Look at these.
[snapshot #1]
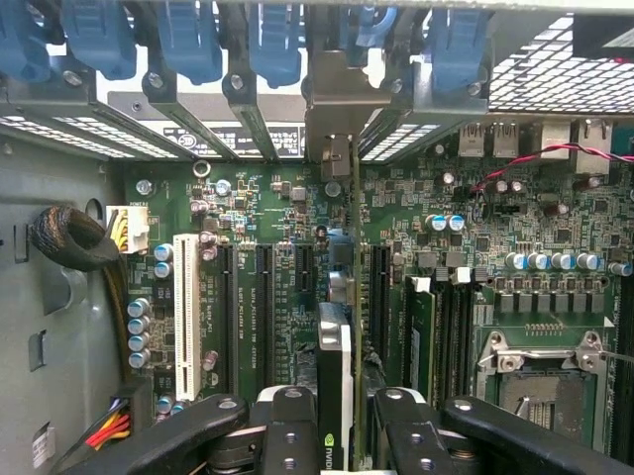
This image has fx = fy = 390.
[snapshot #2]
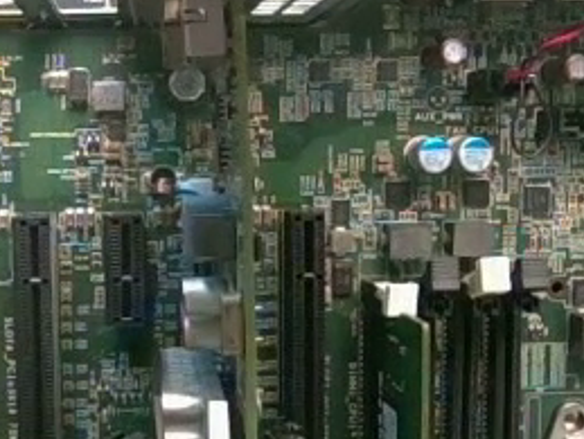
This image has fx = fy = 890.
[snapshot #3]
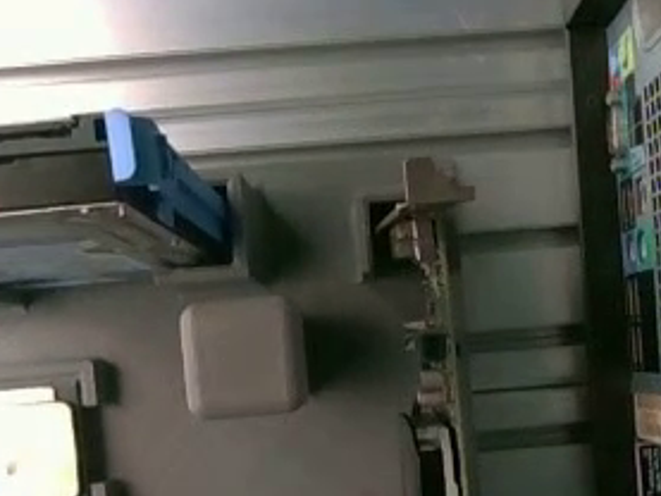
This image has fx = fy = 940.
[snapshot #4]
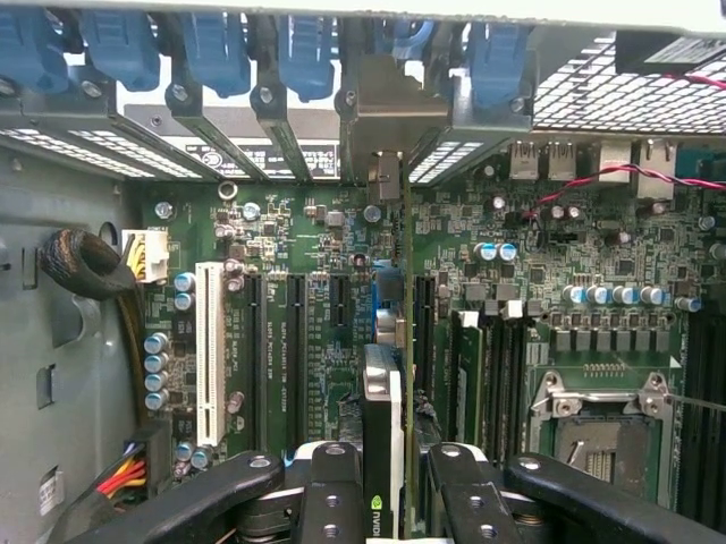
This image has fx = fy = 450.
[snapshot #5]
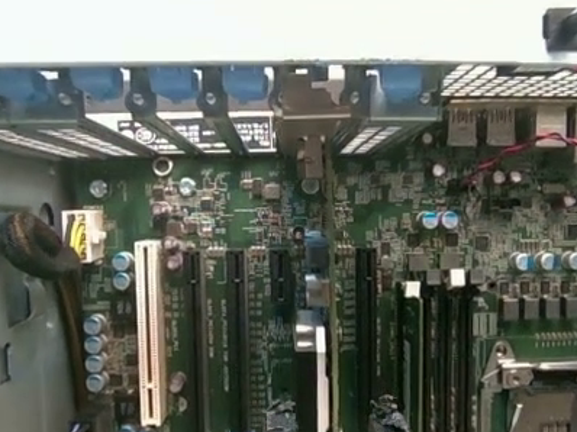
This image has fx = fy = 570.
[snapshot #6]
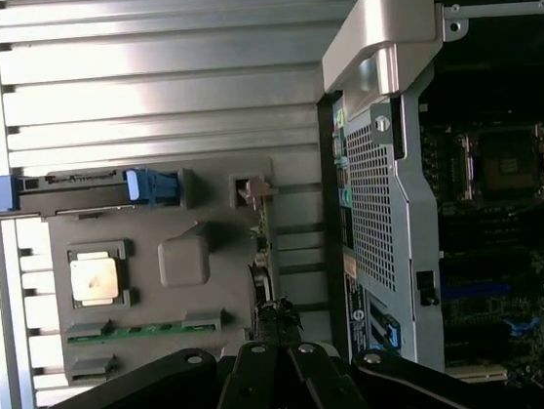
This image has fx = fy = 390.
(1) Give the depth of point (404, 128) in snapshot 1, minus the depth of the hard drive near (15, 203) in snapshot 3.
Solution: -11.0cm.
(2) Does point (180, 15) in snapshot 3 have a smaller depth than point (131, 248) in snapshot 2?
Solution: No.
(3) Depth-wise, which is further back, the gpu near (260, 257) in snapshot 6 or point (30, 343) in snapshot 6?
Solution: Point (30, 343) in snapshot 6.
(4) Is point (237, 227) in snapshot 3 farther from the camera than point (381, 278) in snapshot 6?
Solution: Yes.
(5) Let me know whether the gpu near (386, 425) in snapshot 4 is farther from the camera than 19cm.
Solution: No.
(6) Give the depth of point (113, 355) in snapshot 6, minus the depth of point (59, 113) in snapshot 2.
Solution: 16.7cm.
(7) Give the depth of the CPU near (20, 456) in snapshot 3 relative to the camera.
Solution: Approximately 35.7cm.
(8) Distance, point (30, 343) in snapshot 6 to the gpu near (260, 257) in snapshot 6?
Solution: Approximately 25.6cm.
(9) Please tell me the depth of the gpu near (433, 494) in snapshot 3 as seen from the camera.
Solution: Approximately 28.8cm.
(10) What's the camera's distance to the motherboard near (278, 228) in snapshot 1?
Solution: Approximately 21.0cm.
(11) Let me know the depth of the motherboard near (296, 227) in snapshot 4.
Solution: Approximately 21.7cm.
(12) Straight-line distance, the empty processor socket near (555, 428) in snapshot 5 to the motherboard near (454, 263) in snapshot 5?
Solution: Approximately 9.9cm.
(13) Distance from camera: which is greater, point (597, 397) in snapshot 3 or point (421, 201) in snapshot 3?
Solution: Point (597, 397) in snapshot 3.
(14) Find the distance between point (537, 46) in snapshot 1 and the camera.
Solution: Approximately 10.7cm.
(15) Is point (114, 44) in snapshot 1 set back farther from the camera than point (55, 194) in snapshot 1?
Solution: No.
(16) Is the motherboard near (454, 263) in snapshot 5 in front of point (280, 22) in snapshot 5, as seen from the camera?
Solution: No.
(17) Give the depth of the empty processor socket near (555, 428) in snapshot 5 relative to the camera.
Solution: Approximately 27.3cm.
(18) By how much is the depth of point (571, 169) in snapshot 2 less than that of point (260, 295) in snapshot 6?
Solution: 7.7cm.
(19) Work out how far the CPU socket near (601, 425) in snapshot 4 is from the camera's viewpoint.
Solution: Approximately 22.8cm.
